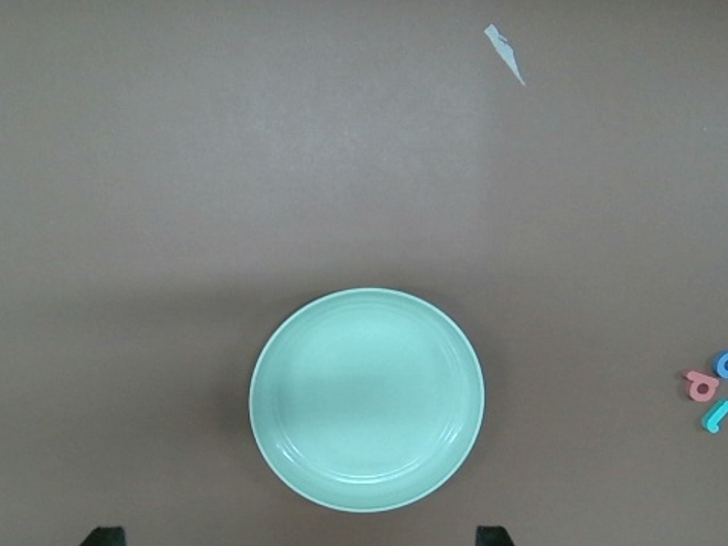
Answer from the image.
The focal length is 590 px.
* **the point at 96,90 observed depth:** 46.4 cm
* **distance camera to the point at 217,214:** 48.4 cm
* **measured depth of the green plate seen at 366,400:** 51.3 cm
